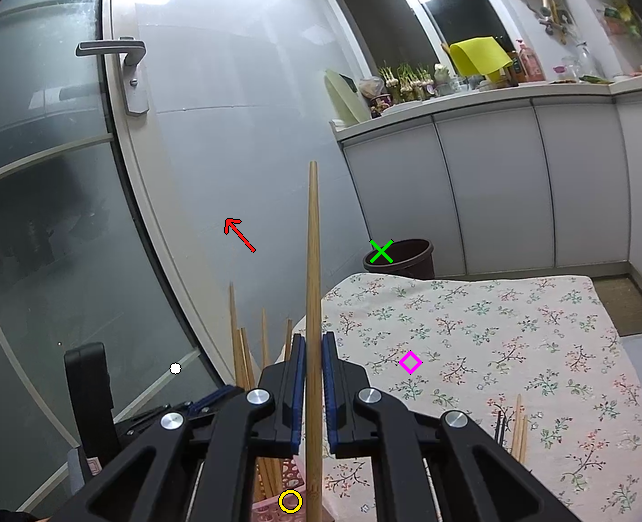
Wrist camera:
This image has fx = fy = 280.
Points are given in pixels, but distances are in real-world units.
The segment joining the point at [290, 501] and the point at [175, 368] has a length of 0.27 metres.
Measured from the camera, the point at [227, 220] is 0.62 metres away.
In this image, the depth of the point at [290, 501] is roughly 0.16 metres.
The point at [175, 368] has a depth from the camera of 0.35 metres.
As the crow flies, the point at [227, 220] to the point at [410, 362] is 0.49 metres.
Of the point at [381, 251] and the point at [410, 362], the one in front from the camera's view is the point at [410, 362].
